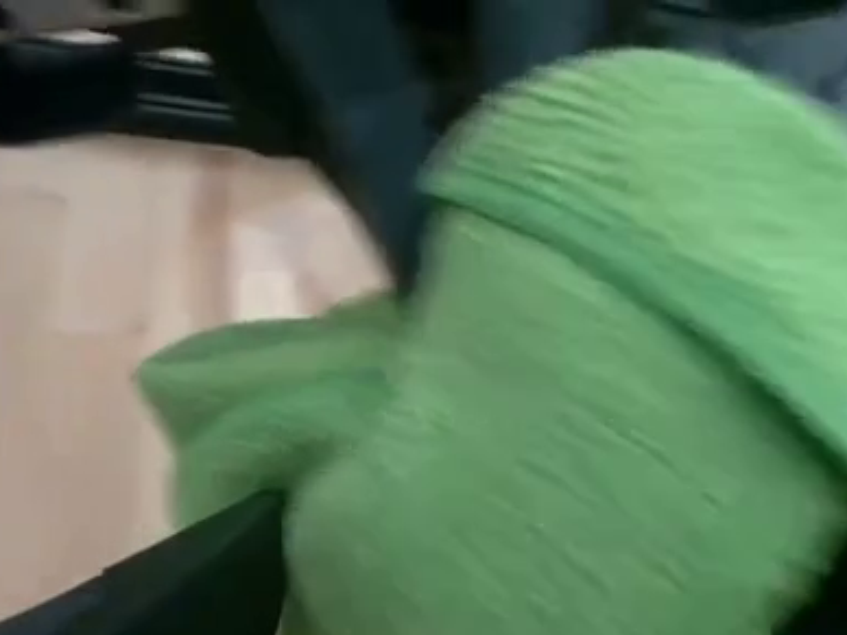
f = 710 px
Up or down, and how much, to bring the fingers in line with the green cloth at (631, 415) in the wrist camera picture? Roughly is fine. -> Up: 3 centimetres
